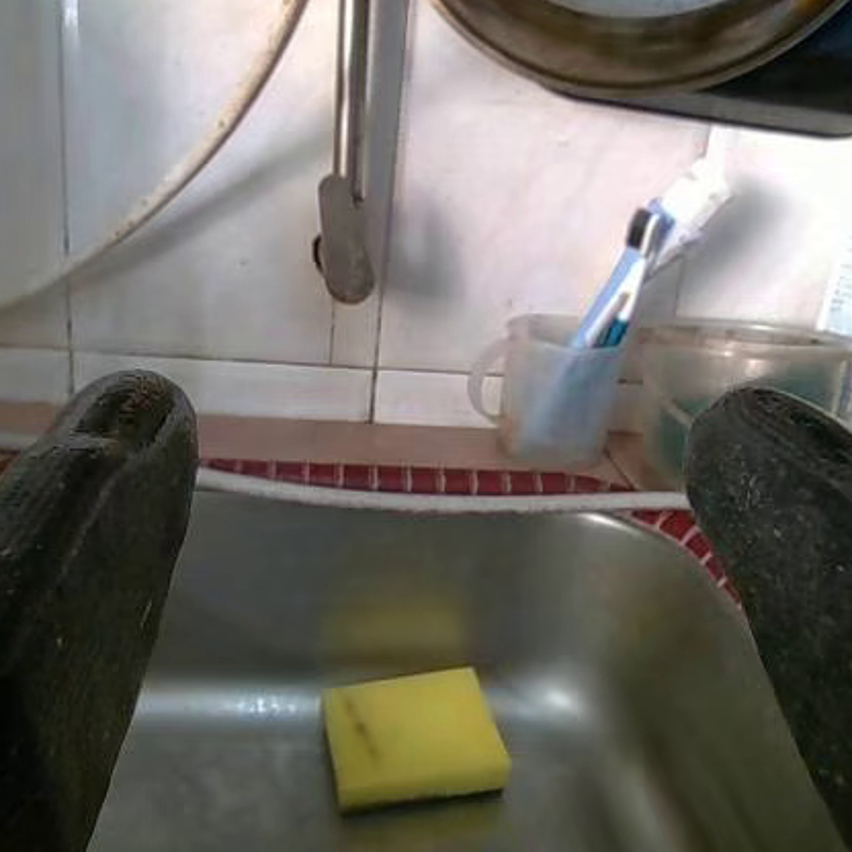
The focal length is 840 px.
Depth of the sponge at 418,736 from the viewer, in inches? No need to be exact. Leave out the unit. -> 18
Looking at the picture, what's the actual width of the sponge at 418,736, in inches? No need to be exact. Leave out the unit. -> 4
